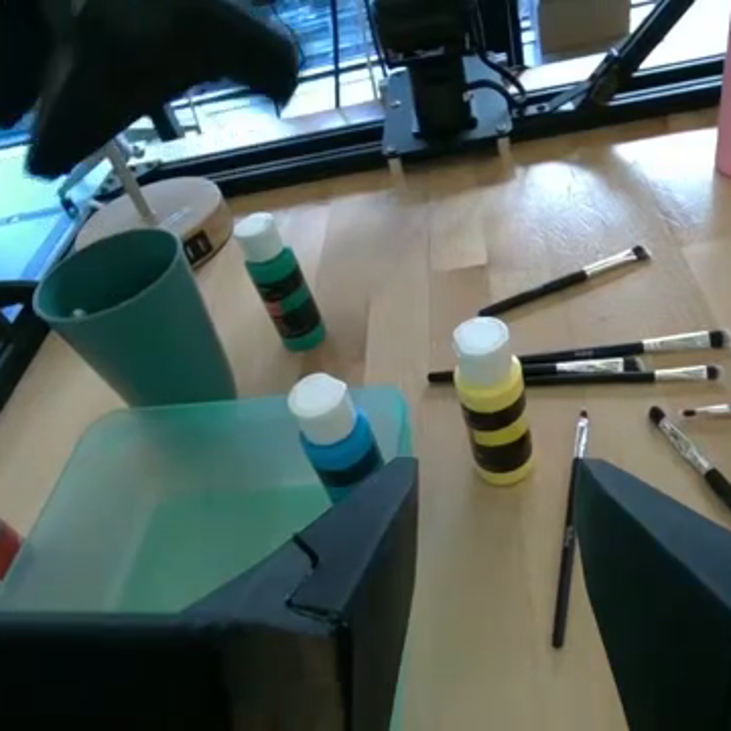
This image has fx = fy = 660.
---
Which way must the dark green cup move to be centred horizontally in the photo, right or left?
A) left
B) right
B) right
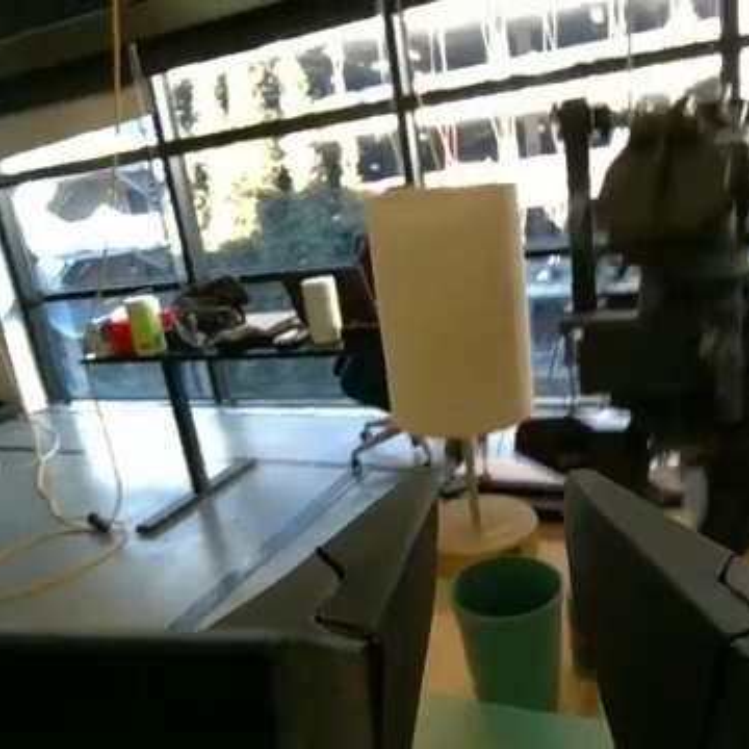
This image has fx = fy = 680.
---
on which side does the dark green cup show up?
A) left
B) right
B) right
